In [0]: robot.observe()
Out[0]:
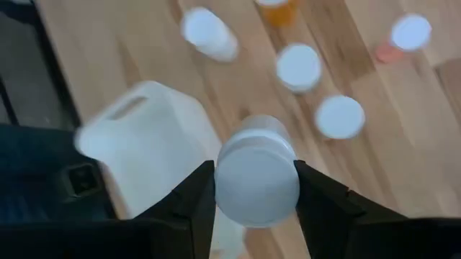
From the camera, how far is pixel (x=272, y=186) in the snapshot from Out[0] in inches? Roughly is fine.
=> 4
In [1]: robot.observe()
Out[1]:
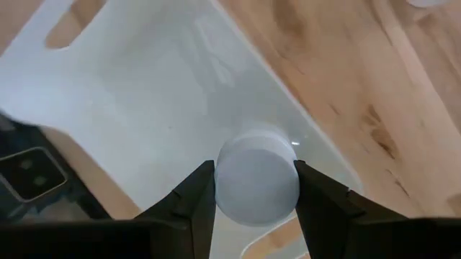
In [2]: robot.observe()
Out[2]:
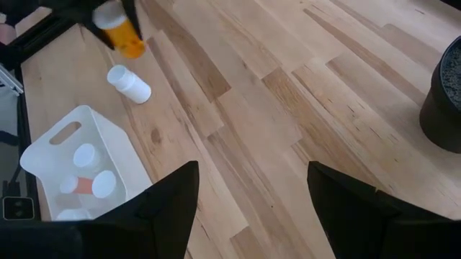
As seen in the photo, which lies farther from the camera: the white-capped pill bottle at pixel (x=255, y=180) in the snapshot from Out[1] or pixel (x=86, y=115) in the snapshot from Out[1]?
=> pixel (x=86, y=115) in the snapshot from Out[1]
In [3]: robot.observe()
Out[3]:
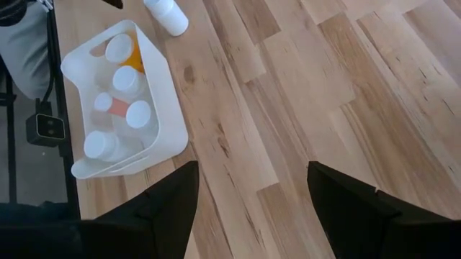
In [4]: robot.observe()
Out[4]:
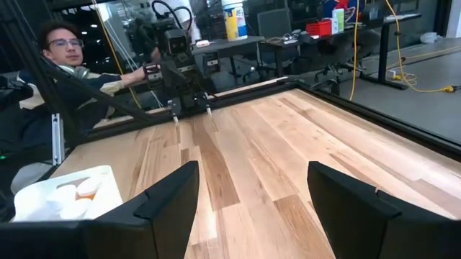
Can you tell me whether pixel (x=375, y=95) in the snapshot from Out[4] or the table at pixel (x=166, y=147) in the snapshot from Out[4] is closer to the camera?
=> table at pixel (x=166, y=147) in the snapshot from Out[4]
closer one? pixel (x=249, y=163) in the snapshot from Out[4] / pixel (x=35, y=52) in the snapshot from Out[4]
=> pixel (x=249, y=163) in the snapshot from Out[4]
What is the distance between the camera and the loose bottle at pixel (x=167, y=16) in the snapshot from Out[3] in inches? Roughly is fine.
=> 14
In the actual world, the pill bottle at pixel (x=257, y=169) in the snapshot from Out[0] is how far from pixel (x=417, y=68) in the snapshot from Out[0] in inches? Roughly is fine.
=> 9
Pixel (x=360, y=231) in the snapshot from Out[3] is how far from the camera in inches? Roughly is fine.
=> 3
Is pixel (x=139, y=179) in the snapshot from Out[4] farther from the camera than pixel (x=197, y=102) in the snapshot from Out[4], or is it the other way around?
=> pixel (x=197, y=102) in the snapshot from Out[4]
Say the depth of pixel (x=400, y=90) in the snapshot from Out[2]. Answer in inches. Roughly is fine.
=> 12
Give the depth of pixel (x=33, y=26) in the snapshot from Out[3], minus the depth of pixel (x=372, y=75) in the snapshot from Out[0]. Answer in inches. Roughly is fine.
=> 11
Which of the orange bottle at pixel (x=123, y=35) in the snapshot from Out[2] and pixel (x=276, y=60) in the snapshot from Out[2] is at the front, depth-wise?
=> orange bottle at pixel (x=123, y=35) in the snapshot from Out[2]
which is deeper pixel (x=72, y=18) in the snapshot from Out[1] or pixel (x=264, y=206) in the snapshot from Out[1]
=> pixel (x=72, y=18) in the snapshot from Out[1]
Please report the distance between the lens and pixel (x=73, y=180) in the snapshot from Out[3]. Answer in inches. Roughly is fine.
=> 15
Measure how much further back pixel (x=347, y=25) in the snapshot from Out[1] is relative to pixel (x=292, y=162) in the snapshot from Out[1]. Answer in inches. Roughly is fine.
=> 3
